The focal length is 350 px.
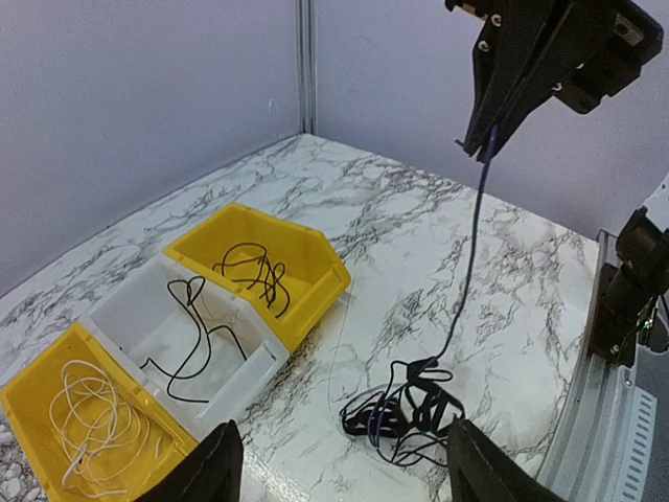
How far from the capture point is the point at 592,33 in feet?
0.29

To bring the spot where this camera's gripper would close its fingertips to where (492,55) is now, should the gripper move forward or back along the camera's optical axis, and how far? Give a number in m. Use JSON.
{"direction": "forward", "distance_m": 0.048}

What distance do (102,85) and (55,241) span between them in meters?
0.28

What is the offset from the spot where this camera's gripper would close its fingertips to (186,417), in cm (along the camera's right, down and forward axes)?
(-12.3, 7.3, 15.0)

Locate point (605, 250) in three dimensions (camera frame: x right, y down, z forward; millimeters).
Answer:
(461, -13, 497)

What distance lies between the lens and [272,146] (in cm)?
77.1

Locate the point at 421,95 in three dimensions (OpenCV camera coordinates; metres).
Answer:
(0.163, -0.328, 0.651)

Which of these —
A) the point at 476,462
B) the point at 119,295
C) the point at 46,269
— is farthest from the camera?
the point at 46,269

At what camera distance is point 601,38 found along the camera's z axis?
0.09 m

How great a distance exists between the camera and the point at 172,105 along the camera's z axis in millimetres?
566

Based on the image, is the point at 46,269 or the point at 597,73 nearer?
the point at 597,73

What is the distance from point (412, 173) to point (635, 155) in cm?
42.7

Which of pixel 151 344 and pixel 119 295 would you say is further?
pixel 151 344

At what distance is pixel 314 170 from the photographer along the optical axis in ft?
2.21

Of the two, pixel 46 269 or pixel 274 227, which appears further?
pixel 46 269

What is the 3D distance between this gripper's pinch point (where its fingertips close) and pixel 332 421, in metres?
0.23

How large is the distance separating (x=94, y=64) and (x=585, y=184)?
2.841ft

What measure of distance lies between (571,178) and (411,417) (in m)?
0.52

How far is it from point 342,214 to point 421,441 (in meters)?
0.36

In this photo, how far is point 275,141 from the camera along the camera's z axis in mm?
825

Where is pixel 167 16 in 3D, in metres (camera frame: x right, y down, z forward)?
(-0.305, -0.425, 0.469)

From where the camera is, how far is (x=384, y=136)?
76.1 cm

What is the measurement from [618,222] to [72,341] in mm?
826

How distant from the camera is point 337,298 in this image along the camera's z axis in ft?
1.26

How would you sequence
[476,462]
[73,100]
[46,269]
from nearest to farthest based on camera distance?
[476,462]
[73,100]
[46,269]

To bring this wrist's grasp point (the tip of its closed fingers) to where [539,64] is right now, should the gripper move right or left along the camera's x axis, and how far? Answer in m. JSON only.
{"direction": "right", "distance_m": 0.072}

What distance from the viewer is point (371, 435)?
0.924 ft
